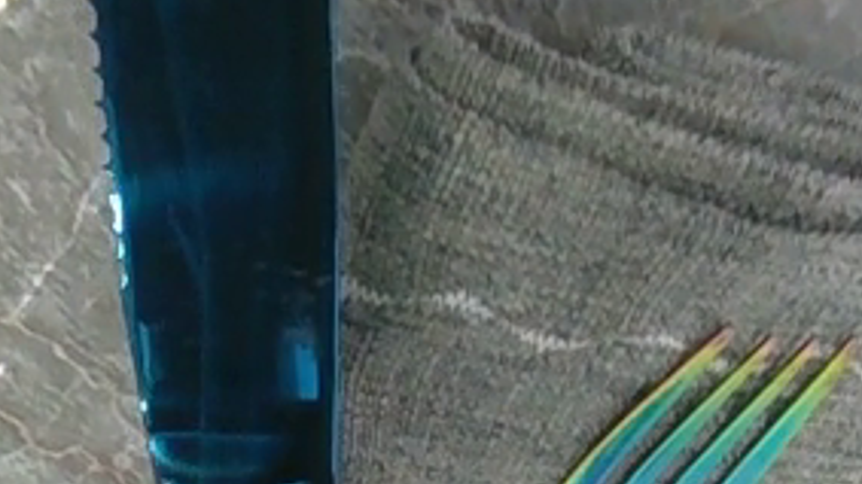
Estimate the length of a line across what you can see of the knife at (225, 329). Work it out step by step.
Real span ≈ 1.8 cm
Opposite edges: (130, 333), (337, 325)
Span in pixels = √((337 - 130)² + (333 - 325)²) = 207 px
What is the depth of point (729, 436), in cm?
15.7
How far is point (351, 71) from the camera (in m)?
0.15
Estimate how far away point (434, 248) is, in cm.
13.5
